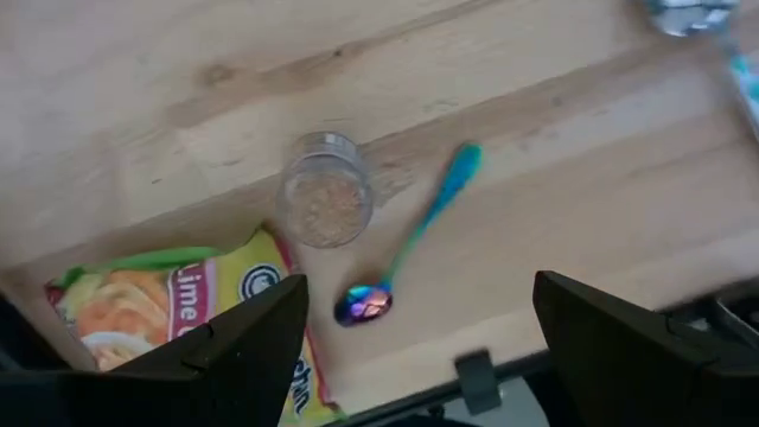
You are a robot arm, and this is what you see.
Q1. Say how far the tool tip is from the yellow noodle packet at (178, 314). Round it.
A1. 14 centimeters

Q2. Check whether the end effector's approach axis comes within 1 centimeter of the small spoon at (446, 192).
A2. no

Q3. Please tell me the depth of the small spoon at (446, 192) as seen from the camera. Round it.
A3. 21 centimeters

